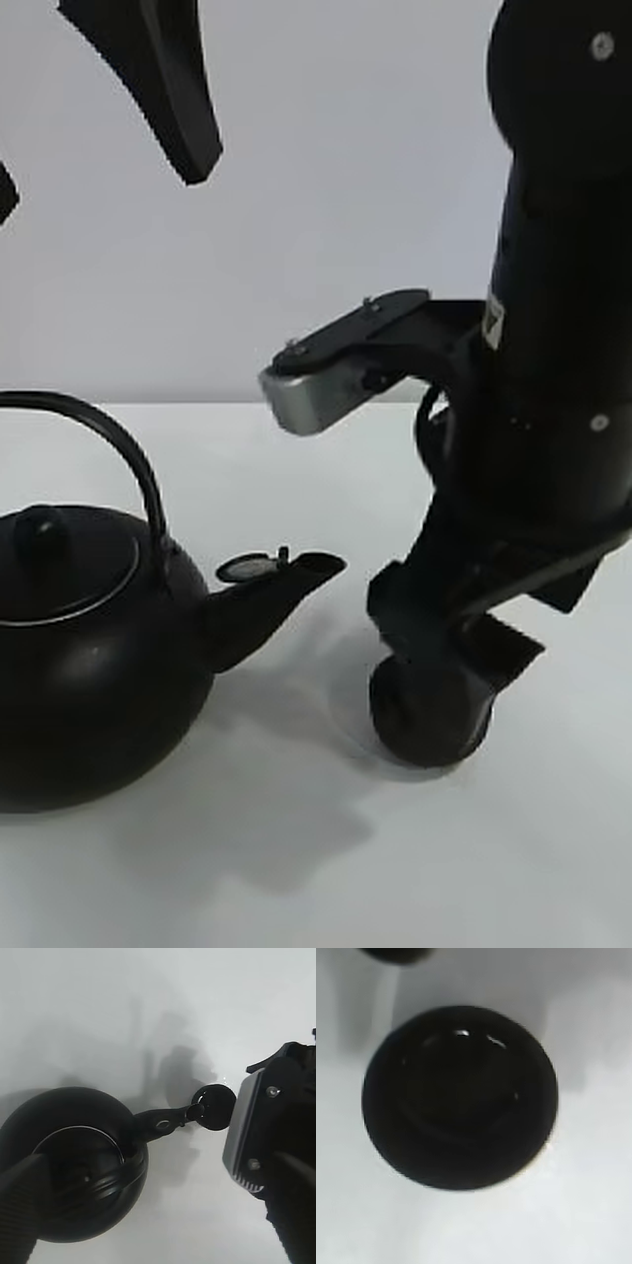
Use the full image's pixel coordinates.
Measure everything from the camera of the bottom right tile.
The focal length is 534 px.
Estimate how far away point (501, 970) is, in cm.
16.5
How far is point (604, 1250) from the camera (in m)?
0.196
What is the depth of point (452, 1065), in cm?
16.4
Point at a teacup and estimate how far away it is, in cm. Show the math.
Position in the image: (459, 1097)
Edge pixels: (362, 1098), (557, 1098)
Size in pixels = 557 - 362 = 195 px
Actual size ≈ 5.9 cm
Depth = focal length · actual size / size in pixels = 534 · 5.9 / 195 = 16.2 cm
